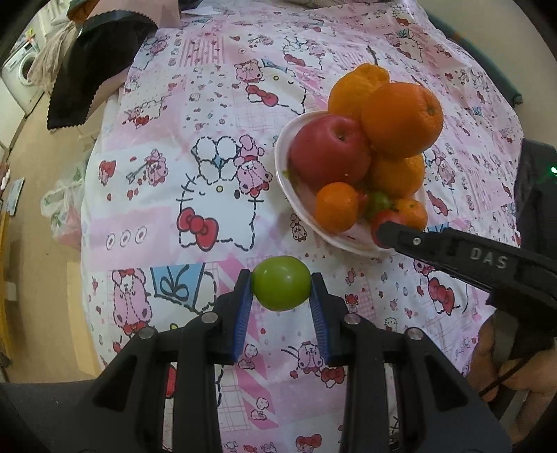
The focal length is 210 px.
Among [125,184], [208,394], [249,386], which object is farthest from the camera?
[125,184]

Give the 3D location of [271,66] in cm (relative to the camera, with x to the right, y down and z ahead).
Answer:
(-1.4, -26.2, 28.8)

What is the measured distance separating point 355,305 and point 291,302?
0.363 feet

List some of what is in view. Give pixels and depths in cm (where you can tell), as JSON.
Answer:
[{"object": "black cloth", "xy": [91, 66]}, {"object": "white plate", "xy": [284, 181], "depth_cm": 20.1}, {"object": "pink cartoon-print cloth", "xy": [208, 195], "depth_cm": 20.4}, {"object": "plastic bag", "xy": [64, 216]}, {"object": "tomato", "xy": [390, 216]}, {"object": "washing machine", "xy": [19, 76]}]

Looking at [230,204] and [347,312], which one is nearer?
[347,312]

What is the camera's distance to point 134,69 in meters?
0.23

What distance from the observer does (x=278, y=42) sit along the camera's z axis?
1.087 ft

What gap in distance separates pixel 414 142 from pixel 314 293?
141 mm

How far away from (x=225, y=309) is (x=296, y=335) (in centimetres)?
11.3

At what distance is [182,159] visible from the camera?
212mm

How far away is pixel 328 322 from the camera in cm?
7.8

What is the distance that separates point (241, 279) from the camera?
0.374ft

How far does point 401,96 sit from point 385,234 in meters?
0.11

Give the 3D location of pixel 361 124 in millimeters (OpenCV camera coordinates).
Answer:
(79, -96, 183)

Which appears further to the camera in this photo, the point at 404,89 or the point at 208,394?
the point at 404,89

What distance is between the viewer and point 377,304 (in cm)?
19.5

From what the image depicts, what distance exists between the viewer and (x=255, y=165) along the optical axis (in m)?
0.23

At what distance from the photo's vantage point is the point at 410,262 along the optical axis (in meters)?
0.22
